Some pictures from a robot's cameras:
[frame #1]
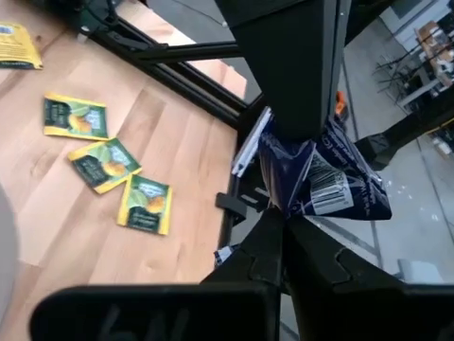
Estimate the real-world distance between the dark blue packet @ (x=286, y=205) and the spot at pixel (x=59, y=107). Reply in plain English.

It comes to 0.420 meters.

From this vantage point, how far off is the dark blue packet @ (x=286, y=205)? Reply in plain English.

Looks like 0.096 meters.

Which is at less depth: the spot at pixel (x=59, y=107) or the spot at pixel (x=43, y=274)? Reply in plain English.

The spot at pixel (x=43, y=274) is closer to the camera.

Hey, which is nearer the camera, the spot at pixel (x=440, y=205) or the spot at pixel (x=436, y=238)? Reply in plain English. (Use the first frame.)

Closer: the spot at pixel (x=436, y=238)

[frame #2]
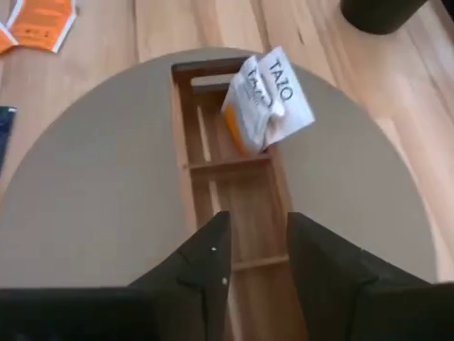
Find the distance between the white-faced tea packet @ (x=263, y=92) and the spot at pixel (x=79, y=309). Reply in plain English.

Roughly 0.213 meters in a straight line.

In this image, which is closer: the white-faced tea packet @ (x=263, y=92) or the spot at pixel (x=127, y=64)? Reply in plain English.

It's the white-faced tea packet @ (x=263, y=92).

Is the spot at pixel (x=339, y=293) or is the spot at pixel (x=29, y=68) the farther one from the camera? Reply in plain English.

The spot at pixel (x=29, y=68), by depth.

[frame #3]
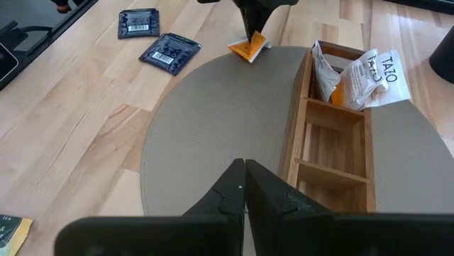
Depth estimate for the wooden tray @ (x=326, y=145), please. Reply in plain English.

Roughly 0.273 meters.

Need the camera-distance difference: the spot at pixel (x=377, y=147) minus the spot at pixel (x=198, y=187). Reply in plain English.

About 0.040 meters further away.

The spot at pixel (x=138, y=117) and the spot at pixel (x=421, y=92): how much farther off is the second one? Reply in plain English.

It's 0.057 meters farther away.

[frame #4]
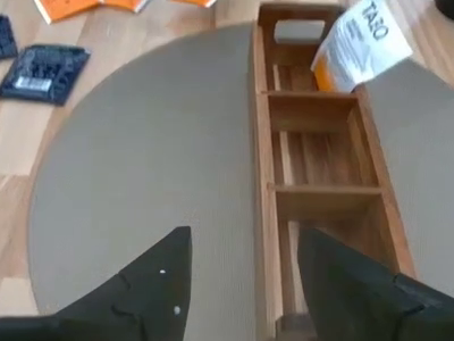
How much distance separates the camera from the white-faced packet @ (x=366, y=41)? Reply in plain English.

Maybe 0.266 meters.

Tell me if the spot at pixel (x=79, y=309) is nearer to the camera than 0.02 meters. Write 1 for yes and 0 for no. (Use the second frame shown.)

0

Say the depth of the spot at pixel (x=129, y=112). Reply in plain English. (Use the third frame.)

It's about 0.291 meters away.

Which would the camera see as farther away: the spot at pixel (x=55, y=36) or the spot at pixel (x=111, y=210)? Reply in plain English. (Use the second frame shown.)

the spot at pixel (x=55, y=36)

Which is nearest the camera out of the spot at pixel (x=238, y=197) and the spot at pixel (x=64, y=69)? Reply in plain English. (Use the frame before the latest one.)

The spot at pixel (x=238, y=197).

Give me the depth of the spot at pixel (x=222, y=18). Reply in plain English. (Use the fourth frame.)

The camera is 0.396 meters from the spot at pixel (x=222, y=18).

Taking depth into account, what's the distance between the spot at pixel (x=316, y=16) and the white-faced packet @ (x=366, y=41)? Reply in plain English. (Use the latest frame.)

About 0.049 meters.

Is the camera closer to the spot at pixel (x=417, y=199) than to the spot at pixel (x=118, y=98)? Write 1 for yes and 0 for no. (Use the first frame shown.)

0

